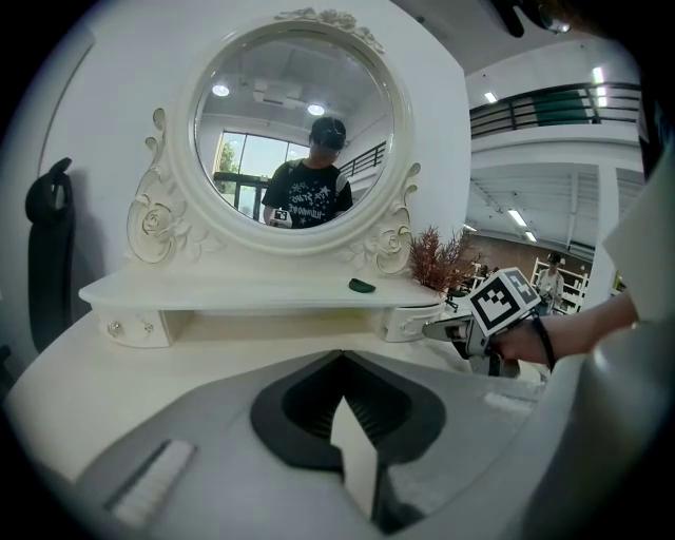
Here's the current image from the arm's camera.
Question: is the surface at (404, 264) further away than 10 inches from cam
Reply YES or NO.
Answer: YES

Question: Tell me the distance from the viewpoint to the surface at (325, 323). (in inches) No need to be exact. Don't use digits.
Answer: thirteen inches

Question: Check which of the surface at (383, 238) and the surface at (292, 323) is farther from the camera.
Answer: the surface at (383, 238)

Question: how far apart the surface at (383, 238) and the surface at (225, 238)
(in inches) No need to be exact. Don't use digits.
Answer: thirteen inches

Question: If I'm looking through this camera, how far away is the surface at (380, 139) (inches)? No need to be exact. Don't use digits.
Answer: thirteen inches

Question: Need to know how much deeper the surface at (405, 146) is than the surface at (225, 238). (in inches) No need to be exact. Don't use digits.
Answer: three inches

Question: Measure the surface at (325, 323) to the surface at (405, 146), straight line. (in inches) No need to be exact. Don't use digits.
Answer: nineteen inches

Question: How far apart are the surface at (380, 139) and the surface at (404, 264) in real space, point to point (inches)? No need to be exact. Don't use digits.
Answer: thirteen inches

